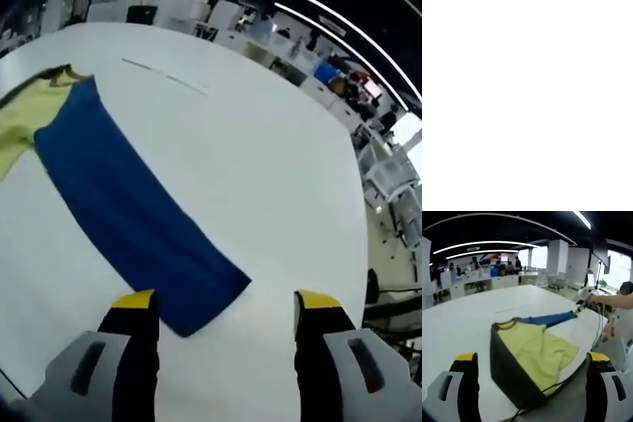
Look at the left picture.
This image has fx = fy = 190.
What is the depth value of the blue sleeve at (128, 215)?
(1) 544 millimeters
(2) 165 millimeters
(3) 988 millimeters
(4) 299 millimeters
2
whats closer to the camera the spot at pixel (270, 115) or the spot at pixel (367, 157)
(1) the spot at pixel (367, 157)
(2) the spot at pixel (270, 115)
2
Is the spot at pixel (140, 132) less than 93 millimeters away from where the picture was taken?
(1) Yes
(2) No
2
